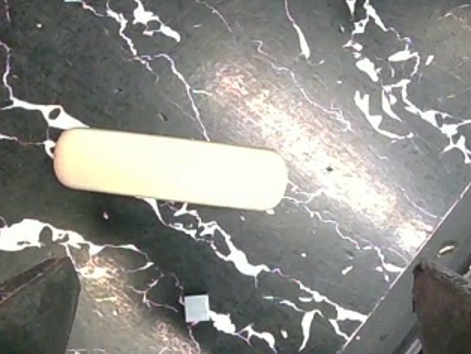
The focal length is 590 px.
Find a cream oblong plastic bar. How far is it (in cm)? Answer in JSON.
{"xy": [104, 161], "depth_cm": 25.8}
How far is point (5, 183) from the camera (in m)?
0.292
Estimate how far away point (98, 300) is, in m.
0.304
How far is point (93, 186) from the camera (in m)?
0.261
